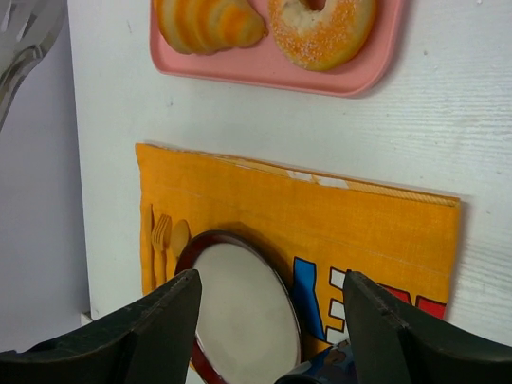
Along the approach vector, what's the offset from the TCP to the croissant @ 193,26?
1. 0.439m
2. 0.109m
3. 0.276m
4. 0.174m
3.
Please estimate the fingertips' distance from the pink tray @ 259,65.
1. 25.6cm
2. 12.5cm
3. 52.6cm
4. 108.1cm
1.
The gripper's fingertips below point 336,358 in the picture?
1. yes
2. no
2.
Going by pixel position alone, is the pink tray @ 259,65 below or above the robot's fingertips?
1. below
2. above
2.
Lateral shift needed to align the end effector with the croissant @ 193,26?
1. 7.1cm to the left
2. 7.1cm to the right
1.
